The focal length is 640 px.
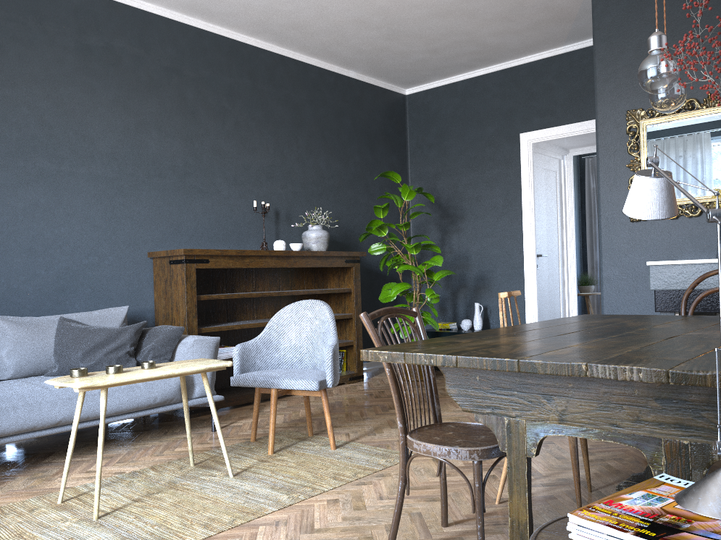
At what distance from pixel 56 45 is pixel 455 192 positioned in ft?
13.0

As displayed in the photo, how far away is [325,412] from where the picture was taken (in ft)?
11.4

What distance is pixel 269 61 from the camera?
564 centimetres

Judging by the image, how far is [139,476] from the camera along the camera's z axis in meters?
3.08

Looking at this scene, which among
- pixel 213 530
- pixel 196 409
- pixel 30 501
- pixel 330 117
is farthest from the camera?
pixel 330 117

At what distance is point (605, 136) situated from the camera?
459 cm

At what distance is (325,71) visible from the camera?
618 centimetres

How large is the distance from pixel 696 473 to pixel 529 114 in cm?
525

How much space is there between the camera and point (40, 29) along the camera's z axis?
13.6 feet

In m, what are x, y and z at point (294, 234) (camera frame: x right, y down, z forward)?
(-0.59, -0.32, 5.79)

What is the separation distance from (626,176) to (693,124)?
0.52 m

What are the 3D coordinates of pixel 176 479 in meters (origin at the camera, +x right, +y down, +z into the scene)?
(-0.87, 0.99, 3.01)

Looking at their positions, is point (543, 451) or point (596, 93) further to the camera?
point (596, 93)

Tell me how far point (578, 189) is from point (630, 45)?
255 inches

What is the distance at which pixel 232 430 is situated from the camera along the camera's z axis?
4.01 meters

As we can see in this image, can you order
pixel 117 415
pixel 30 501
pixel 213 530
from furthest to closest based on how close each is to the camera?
pixel 117 415
pixel 30 501
pixel 213 530

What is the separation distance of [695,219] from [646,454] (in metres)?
3.24

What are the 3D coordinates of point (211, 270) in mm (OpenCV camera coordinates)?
(-1172, 3, 5038)

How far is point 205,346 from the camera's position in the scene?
13.0 feet

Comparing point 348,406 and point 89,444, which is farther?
point 348,406

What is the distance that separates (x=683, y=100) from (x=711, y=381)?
1188mm

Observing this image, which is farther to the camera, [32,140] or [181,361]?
[32,140]

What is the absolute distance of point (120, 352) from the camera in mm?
3722
